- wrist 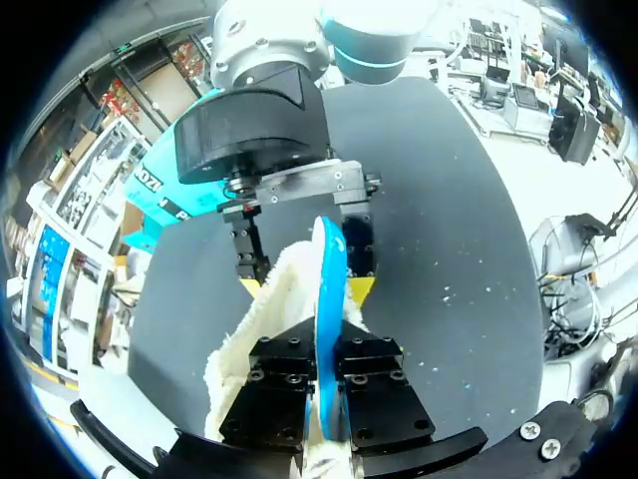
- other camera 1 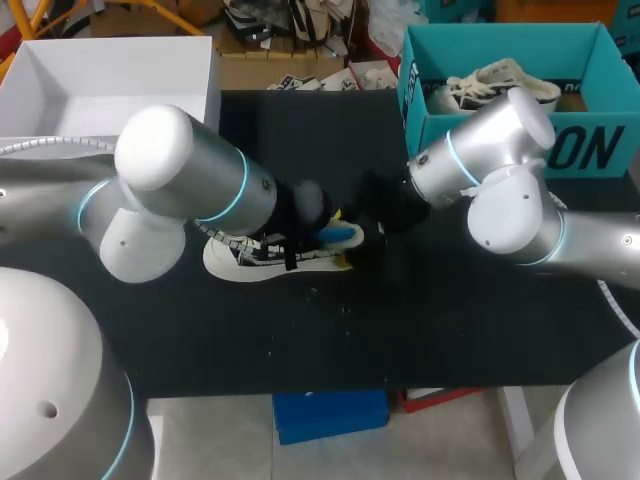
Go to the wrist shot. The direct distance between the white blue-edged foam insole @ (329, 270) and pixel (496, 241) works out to 19.0 centimetres.
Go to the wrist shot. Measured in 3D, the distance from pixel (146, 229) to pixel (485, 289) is 170.5 centimetres.
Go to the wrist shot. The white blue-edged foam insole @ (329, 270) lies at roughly 9.5 centimetres from the camera.
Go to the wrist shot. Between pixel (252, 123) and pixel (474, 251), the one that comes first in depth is pixel (252, 123).
